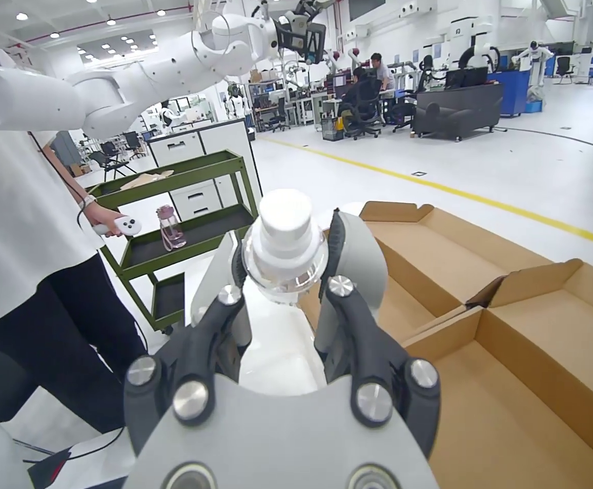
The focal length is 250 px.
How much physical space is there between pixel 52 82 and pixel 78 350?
2.072 ft

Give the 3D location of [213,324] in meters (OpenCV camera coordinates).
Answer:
(-0.027, 0.026, 0.079)

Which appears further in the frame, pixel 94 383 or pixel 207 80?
pixel 94 383

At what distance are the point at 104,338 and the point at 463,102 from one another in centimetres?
466.3

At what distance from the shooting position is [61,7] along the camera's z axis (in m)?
4.218

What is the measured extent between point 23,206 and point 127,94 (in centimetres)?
32.4

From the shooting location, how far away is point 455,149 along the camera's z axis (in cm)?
323.8

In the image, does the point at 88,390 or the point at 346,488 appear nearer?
the point at 346,488

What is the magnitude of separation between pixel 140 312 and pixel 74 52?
25.333 ft

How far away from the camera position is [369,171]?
3039mm

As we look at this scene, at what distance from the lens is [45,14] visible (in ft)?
13.927

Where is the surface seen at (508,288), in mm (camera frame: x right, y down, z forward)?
(301, 63, 338)

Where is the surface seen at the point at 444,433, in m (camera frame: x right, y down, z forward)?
(0.175, 0.226, 0.285)

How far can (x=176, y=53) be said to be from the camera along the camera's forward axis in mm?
482

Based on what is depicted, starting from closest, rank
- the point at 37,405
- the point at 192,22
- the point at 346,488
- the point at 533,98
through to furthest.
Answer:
the point at 346,488, the point at 37,405, the point at 533,98, the point at 192,22

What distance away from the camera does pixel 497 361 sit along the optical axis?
0.334 meters

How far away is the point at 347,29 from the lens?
217.99 inches

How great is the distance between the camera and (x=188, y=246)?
111.4 centimetres

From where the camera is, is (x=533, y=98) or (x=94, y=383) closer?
(x=94, y=383)

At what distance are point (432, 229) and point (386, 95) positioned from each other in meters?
5.759

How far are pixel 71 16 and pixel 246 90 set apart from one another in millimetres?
4196

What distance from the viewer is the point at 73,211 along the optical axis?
1.927 feet

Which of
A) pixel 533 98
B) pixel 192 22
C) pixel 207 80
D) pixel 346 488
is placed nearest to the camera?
pixel 346 488
